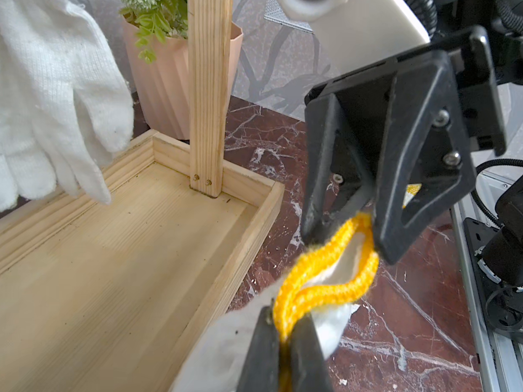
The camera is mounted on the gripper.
distance, fingertips to the white glove @ (54, 38): 0.209 m.
